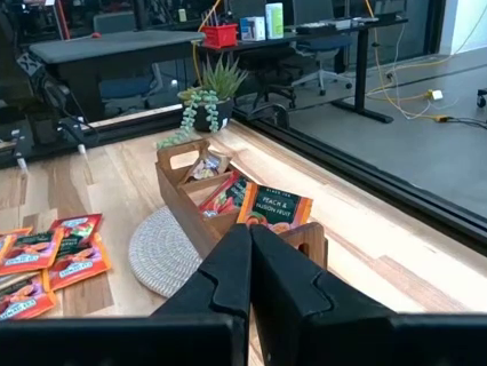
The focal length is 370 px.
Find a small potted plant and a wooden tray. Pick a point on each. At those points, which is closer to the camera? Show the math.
Small potted plant: at (207, 100), depth ≈ 69.2 cm
Wooden tray: at (205, 230), depth ≈ 33.7 cm
Comparison: 33.7 < 69.2
Answer: wooden tray
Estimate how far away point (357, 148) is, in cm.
269.2
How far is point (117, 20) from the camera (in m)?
2.87
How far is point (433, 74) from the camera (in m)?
4.18
